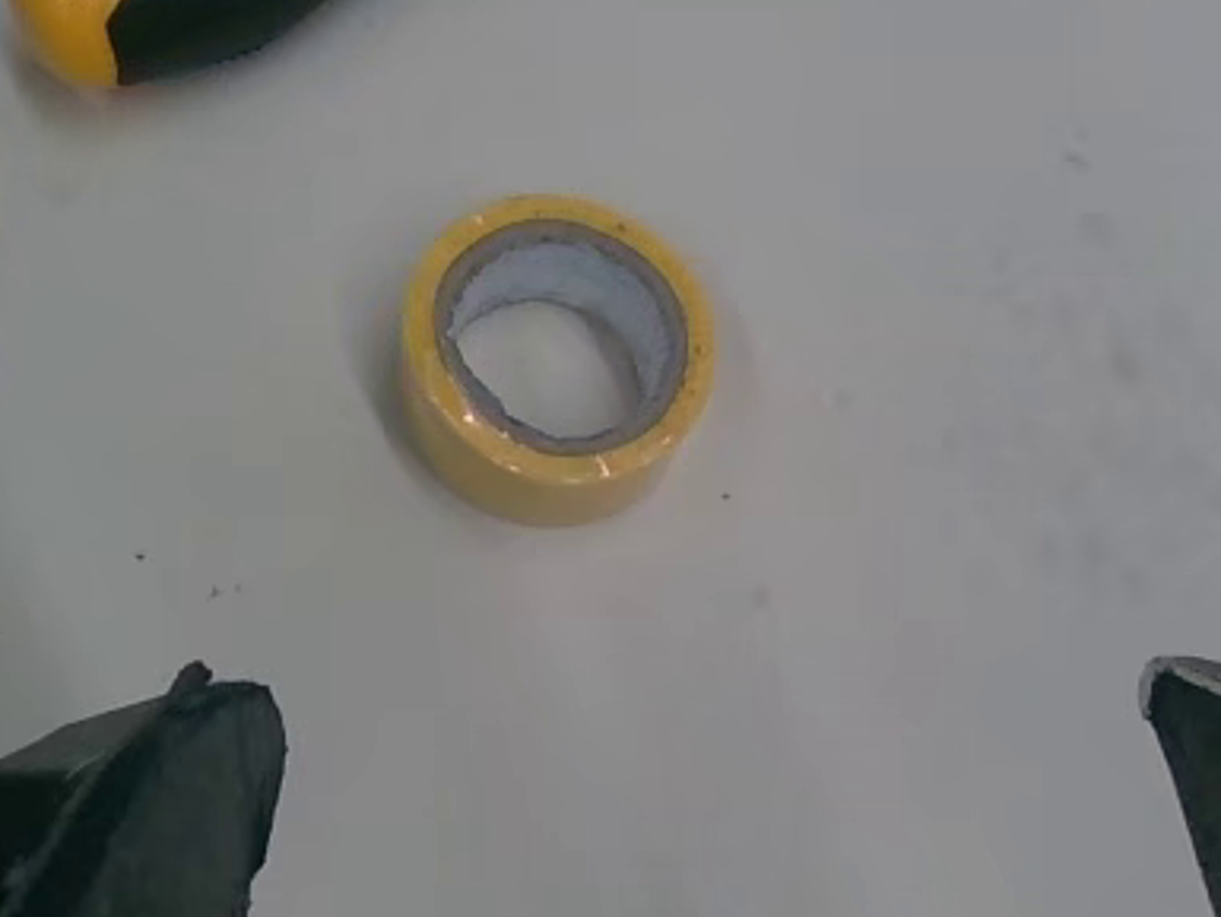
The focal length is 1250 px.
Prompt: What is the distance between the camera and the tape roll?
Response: ~19.0 cm

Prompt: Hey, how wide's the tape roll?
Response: ~4.5 cm

